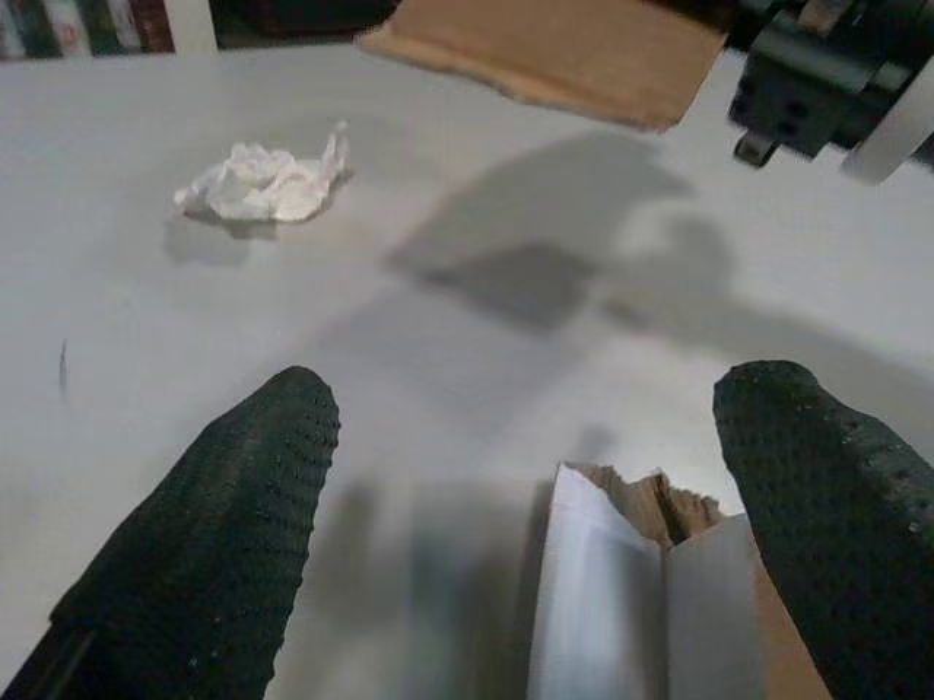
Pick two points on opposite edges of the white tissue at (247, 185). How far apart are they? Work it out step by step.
True size ≈ 10.5 cm
Opposite edges: (176, 200), (345, 167)
Size in pixels = √((345 - 176)² + (200 - 167)²) = 172 px
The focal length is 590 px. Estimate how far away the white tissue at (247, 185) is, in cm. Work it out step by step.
Distance from the camera = focal length · true size / size in pixels = 590 · 10.5 / 172 = 36.0 cm
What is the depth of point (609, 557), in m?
0.164
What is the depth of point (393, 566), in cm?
18.5
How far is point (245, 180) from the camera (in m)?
0.352
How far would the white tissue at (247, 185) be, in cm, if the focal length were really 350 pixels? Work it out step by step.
Distance from the camera = focal length · true size / size in pixels = 350 · 10.5 / 172 = 21.4 cm
